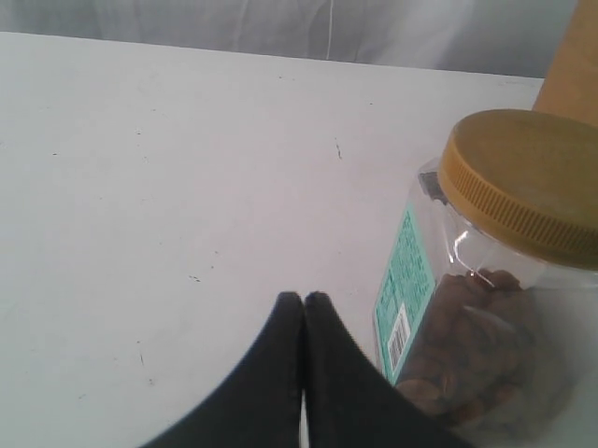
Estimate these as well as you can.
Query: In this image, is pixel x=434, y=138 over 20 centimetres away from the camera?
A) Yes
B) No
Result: A
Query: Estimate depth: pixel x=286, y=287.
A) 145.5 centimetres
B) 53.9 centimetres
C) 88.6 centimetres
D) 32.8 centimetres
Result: D
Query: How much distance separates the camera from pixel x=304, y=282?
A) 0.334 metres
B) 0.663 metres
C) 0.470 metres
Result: A
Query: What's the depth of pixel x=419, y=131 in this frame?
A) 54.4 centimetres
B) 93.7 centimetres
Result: A
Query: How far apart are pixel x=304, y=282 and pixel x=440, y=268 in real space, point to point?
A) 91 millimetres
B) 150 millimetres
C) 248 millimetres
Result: B
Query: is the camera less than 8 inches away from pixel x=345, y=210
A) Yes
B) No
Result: B
